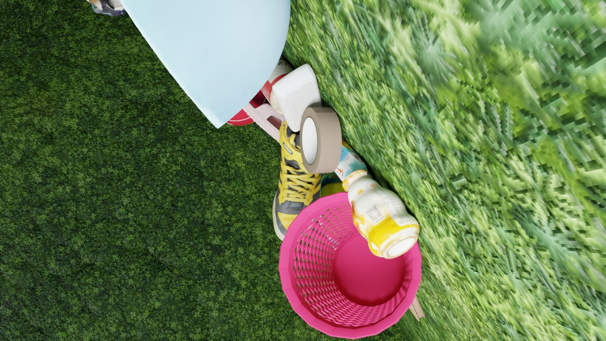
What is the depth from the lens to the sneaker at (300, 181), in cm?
75.2
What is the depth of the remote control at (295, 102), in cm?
62.8
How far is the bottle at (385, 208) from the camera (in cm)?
51.4
